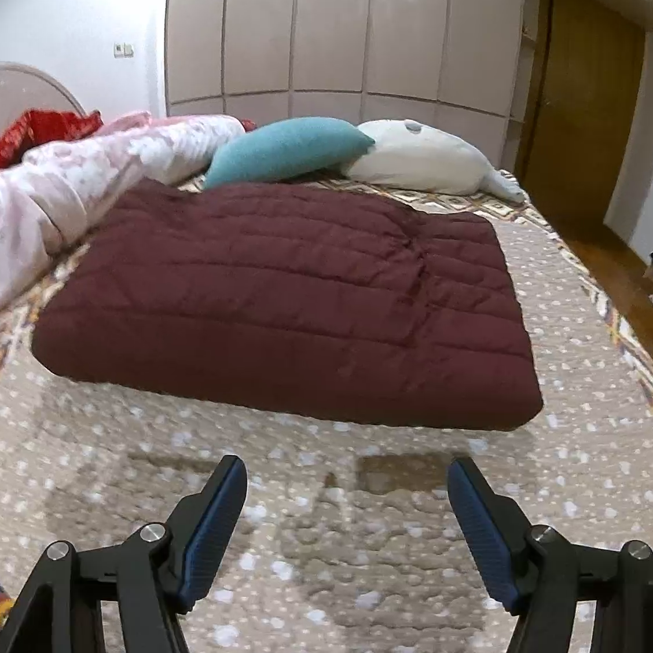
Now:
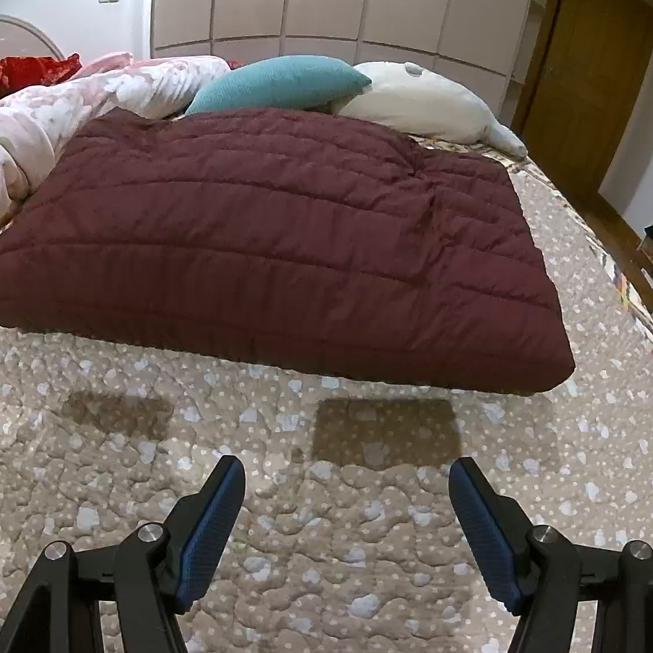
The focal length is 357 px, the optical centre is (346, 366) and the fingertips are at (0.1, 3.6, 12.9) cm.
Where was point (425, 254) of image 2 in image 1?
[413, 320]
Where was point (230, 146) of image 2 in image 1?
[253, 231]
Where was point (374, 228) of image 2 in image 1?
[371, 301]
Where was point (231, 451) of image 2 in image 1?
[261, 479]
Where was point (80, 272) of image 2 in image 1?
[134, 336]
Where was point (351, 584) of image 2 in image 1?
[357, 582]
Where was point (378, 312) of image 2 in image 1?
[375, 369]
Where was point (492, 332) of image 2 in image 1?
[471, 380]
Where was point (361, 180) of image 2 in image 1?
[361, 258]
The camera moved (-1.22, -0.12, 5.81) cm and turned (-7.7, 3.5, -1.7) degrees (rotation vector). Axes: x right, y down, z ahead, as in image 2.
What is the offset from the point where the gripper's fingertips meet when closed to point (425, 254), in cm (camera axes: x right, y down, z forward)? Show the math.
In image 1: (413, 320)
Lens distortion: too large to triangulate
Depth ≈ 21.3 cm
Right of the camera ≈ 5.0 cm
Down from the camera ≈ -7.1 cm
Offset = (right, down, depth) − fingertips = (5.0, -7.1, 21.3) − (0.1, 3.6, 12.9) = (4.9, -10.7, 8.4) cm
Would closing now pinch that exact spot? no
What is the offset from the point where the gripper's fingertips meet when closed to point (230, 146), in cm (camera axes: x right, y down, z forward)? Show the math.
In image 1: (253, 231)
Lens distortion: too large to triangulate
Depth ≈ 22.9 cm
Right of the camera ≈ -9.1 cm
Down from the camera ≈ -17.2 cm
Offset = (right, down, depth) − fingertips = (-9.1, -17.2, 22.9) − (0.1, 3.6, 12.9) = (-9.2, -20.8, 10.0) cm
Would closing now pinch that exact spot? no
